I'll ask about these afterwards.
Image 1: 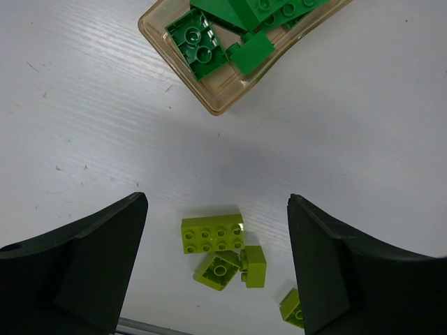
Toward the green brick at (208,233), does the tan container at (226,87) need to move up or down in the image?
Down.
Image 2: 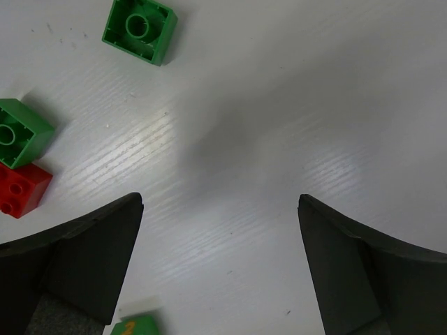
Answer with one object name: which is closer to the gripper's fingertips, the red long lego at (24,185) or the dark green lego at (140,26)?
The dark green lego.
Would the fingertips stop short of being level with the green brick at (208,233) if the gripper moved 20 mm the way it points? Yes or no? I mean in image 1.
Yes.
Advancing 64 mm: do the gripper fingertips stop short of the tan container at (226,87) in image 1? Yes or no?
Yes.
